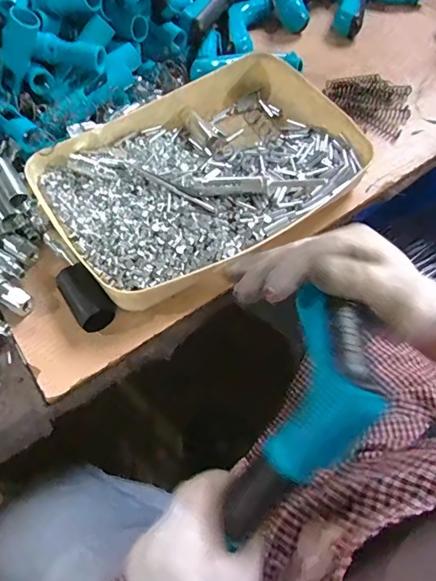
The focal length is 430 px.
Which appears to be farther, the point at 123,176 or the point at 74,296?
the point at 123,176

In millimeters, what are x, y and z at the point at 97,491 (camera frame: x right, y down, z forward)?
(-140, 233, 495)

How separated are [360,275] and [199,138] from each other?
316mm

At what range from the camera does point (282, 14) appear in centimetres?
64.1

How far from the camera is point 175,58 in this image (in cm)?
56.0

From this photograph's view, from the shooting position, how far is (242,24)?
0.614 metres

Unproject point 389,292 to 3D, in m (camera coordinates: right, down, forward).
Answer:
(0.110, 0.001, 0.274)

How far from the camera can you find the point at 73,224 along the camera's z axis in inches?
17.19

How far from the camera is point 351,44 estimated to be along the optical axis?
63.0 centimetres

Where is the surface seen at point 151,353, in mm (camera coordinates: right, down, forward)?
(-65, 61, 417)

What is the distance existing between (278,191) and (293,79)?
0.171 meters

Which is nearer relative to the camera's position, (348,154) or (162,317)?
(162,317)

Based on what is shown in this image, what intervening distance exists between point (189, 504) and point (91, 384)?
16.4cm

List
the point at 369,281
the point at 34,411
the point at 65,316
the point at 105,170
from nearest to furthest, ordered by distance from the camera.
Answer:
the point at 369,281 < the point at 34,411 < the point at 65,316 < the point at 105,170

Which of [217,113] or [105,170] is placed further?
[217,113]

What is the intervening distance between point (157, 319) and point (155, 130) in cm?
24.7

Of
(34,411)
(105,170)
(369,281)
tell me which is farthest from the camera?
(105,170)

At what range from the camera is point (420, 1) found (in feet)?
2.188

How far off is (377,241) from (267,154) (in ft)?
0.785

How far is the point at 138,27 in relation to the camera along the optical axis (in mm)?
544

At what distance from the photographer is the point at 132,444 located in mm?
887

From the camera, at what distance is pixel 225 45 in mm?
597

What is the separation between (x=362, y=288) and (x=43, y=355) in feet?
0.965
